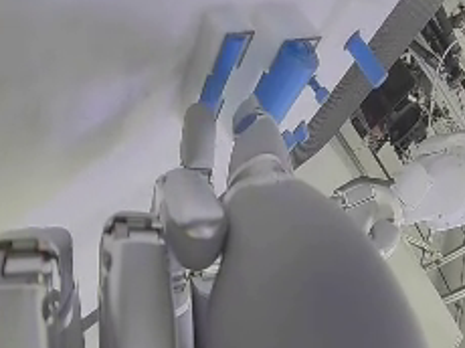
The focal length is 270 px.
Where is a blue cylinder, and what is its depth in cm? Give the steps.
Location: (296, 61)
Opposite edges: (272, 67), (302, 88)
Size in the image = √((302 − 272)² + (88 − 67)²) = 37 px
Real size ≈ 1.9 cm
Depth = focal length × real size ÷ size in the image = 270 × 1.9 ÷ 37 = 13.9 cm
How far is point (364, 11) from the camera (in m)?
0.20
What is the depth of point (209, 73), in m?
0.11
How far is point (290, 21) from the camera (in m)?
0.13
